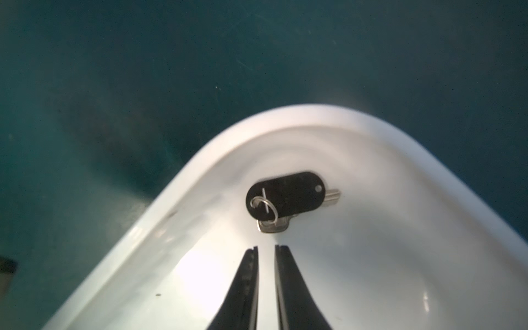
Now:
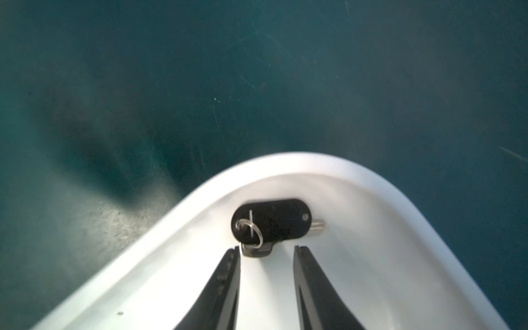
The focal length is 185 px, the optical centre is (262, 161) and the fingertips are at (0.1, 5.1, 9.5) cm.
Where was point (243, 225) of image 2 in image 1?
[257, 202]
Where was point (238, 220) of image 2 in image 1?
[252, 198]
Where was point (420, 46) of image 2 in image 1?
out of view
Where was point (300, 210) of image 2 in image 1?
[313, 182]
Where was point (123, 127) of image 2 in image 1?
[139, 127]
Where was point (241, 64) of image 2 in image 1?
[236, 49]
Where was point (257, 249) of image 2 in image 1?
[274, 224]
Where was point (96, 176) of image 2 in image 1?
[122, 175]
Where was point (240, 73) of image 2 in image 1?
[236, 58]
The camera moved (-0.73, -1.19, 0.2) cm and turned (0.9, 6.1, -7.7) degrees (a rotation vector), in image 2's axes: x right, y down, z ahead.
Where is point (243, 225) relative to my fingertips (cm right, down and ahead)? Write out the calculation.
Same point in image 1: (257, 202)
Lens distortion: small
Without the rotation = (257, 202) rotated by (-0.9, -6.1, 7.7) degrees = (231, 203)
Parallax in y = 203 - 225 = -22 px
Pixels from centre = 203 - 161 = 42 px
Depth = (focal length * move down - pixels from centre * move ahead) / parallax = (185 * (-1.19) - 42 * 0.2) / (-22) = (-220.15 - 8.4) / (-22) = -228.55 / (-22) = 10.4 cm
Right of the camera ≈ -1.1 cm
Down from the camera ≈ 3.4 cm
From the fingertips = (right, down, depth) - fingertips = (-1.1, 3.4, 10.4) - (0.1, 5.1, 9.5) = (-1.2, -1.7, 0.9) cm
Between the fingers? no
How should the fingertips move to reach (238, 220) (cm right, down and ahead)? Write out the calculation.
Same point in image 1: (252, 198)
Lens distortion: small, but non-square pixels can throw off triangulation
Estimated depth ≈ 10.8 cm
Right of the camera ≈ -1.4 cm
Down from the camera ≈ 3.2 cm
From the fingertips = (right, down, depth) - fingertips = (-1.4, 3.2, 10.8) - (0.1, 5.1, 9.5) = (-1.5, -1.9, 1.3) cm
Between the fingers? no
